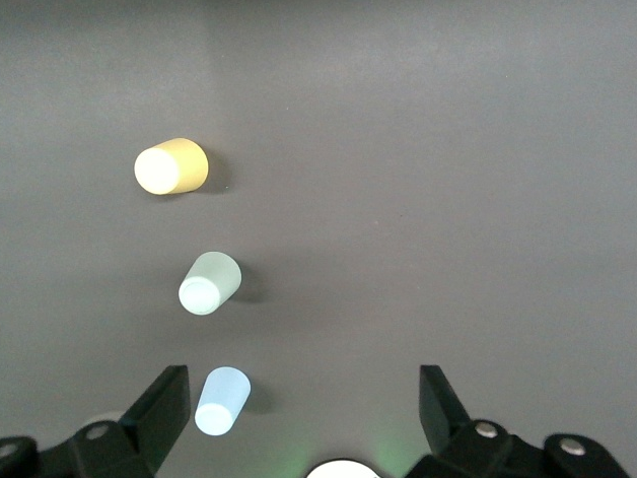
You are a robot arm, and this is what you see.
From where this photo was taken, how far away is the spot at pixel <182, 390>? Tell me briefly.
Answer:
The distance between the lens and the spot at pixel <182, 390> is 148 millimetres.
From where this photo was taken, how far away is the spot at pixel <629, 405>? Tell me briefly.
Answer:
The distance between the lens and the spot at pixel <629, 405> is 643 millimetres.
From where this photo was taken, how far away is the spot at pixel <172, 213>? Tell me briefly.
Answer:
The distance between the lens and the spot at pixel <172, 213> is 581 millimetres.
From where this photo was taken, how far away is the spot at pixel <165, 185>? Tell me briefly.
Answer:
The distance between the lens and the spot at pixel <165, 185> is 481 millimetres.
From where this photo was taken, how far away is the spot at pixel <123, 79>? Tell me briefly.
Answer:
The distance between the lens and the spot at pixel <123, 79> is 532 millimetres.
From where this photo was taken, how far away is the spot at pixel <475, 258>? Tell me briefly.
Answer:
The distance between the lens and the spot at pixel <475, 258> is 584 millimetres.
